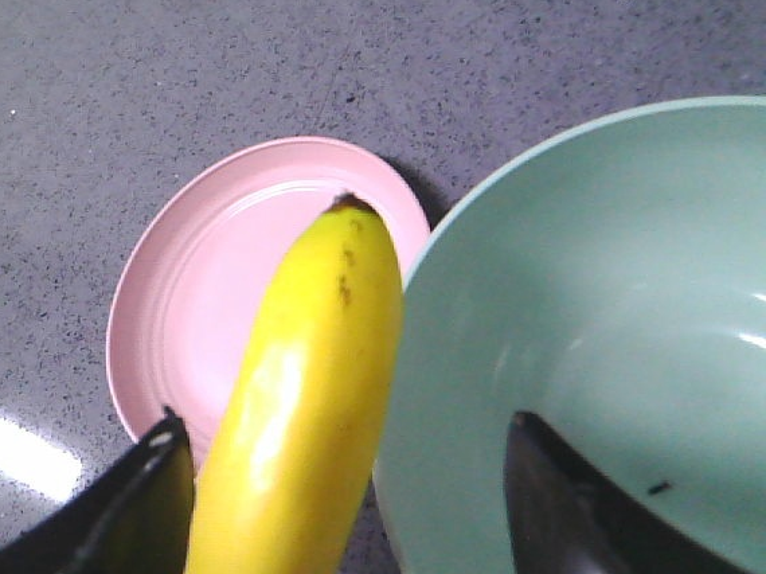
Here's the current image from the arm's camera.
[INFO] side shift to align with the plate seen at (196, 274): Left: 8.3 cm
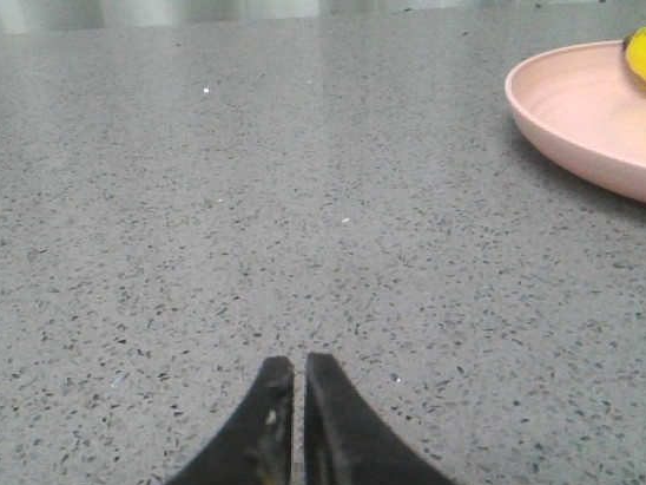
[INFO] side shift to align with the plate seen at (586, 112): Right: 17.0 cm
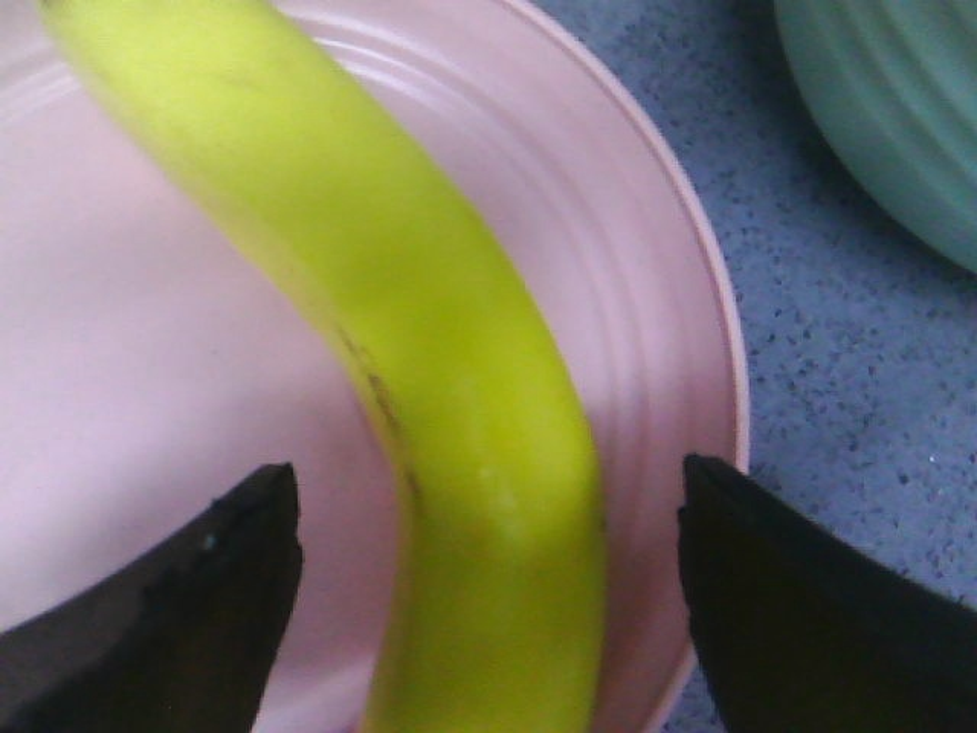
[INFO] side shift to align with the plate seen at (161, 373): Left: 6.5 cm
